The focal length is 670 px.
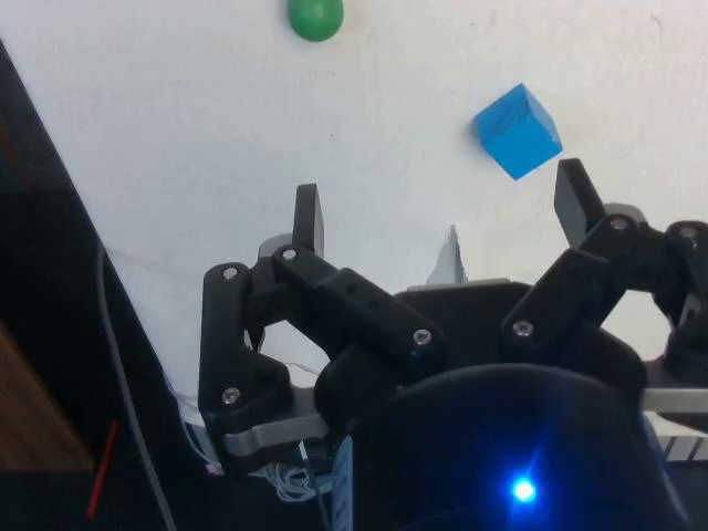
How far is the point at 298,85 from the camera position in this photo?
580 millimetres

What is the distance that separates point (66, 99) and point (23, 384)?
2.077 ft

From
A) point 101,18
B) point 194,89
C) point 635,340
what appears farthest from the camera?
point 635,340

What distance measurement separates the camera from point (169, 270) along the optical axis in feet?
2.456

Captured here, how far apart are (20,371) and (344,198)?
0.667m

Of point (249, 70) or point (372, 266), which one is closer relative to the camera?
point (249, 70)

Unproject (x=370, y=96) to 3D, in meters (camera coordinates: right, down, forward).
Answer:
(0.012, -0.157, 0.586)

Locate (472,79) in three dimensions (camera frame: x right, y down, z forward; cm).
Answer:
(9.9, -16.8, 57.3)

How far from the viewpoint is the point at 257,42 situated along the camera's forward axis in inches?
21.79

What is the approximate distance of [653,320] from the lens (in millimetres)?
793

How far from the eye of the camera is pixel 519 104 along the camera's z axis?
55.4 centimetres

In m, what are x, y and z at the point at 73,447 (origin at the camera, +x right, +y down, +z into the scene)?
(-0.510, 0.307, 1.225)

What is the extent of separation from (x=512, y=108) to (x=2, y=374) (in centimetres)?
88.0

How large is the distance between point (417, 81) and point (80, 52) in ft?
0.926

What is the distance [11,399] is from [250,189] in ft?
2.266

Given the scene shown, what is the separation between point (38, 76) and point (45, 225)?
1054 millimetres

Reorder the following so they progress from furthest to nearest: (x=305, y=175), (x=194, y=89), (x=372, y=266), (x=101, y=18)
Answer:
(x=372, y=266), (x=305, y=175), (x=194, y=89), (x=101, y=18)

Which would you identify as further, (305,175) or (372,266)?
(372,266)

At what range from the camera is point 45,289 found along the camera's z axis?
149.6 centimetres

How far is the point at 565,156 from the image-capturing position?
628mm

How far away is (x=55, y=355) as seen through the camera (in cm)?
144.3

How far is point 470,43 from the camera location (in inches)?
21.68

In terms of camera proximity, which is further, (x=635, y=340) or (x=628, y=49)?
(x=635, y=340)
